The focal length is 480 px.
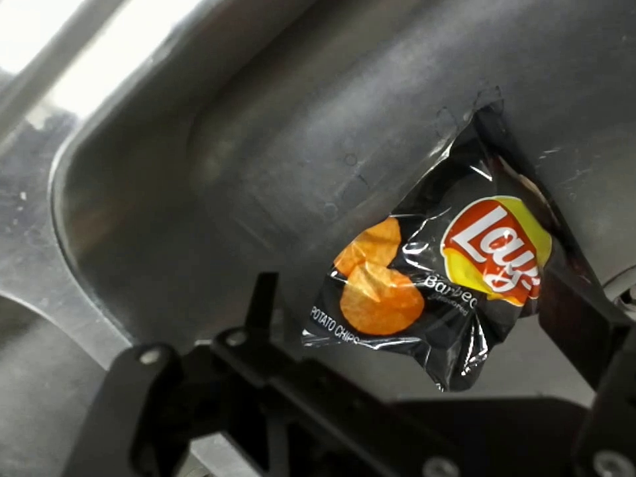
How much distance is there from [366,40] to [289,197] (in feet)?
0.320

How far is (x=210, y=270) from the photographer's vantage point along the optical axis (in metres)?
0.252

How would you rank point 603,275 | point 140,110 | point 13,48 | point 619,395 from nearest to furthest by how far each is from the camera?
point 619,395
point 13,48
point 140,110
point 603,275

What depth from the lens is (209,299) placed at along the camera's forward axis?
0.243 metres

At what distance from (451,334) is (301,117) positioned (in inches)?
5.51

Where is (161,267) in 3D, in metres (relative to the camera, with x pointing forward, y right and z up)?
(0.224, -0.072, -0.013)

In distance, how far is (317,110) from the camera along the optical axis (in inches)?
10.40

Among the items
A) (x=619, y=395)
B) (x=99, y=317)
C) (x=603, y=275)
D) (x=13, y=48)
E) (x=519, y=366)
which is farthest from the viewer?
(x=519, y=366)

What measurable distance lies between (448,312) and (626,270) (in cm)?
12.2

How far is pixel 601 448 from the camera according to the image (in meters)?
0.072

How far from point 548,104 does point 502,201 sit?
0.058 metres

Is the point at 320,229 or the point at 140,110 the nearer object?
the point at 140,110

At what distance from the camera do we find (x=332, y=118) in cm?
26.6

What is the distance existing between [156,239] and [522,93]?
194 mm

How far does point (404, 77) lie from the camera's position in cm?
24.9

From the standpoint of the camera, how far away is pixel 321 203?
0.946ft

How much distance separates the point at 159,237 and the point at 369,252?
10.7 centimetres

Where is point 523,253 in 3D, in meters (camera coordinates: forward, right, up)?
(0.234, 0.100, -0.007)

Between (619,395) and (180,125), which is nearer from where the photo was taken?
(619,395)

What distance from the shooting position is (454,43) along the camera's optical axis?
238mm

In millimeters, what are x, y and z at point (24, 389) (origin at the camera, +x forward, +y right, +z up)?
(415, -251, -128)

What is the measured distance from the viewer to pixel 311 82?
25.6cm

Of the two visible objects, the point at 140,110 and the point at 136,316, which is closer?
the point at 140,110
